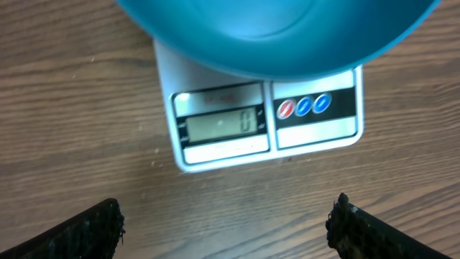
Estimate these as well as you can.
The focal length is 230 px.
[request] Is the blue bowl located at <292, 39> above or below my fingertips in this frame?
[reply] Above.
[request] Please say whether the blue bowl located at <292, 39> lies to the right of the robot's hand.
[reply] Yes.
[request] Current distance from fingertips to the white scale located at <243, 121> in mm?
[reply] Roughly 93 millimeters.
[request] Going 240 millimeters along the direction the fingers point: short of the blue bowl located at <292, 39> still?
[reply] No.
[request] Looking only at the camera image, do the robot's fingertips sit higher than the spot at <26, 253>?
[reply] Yes.
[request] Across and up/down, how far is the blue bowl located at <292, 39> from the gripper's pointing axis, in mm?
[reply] 43 millimeters to the right, then 57 millimeters up.
